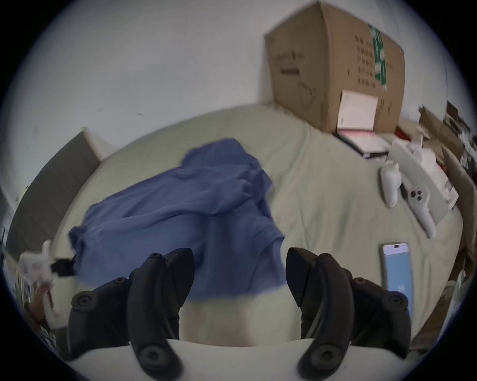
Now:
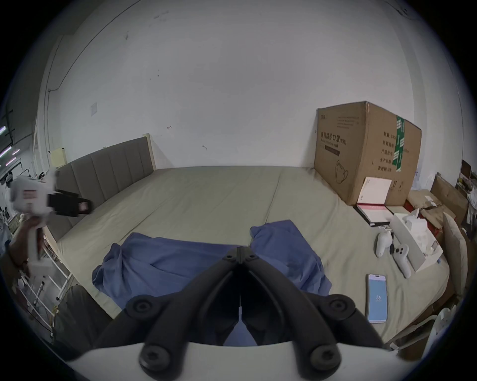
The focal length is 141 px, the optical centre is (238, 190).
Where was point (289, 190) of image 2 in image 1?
[238, 128]
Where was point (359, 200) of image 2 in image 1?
[340, 124]
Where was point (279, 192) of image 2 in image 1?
[224, 134]
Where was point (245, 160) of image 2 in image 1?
[187, 112]
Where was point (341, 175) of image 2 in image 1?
[307, 97]
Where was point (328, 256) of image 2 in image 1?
[307, 221]
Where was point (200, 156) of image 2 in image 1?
[139, 126]
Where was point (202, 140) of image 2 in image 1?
[135, 107]
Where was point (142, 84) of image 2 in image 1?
out of view
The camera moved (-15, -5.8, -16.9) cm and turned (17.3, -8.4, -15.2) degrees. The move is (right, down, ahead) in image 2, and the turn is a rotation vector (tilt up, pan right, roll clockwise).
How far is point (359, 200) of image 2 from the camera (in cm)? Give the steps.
In image 1: (340, 124)
Lens distortion: too large to triangulate
Depth by eye ≈ 52.4 cm
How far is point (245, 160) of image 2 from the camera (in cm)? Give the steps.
In image 1: (187, 112)
Lens distortion: too large to triangulate
Depth by eye ≈ 115.5 cm
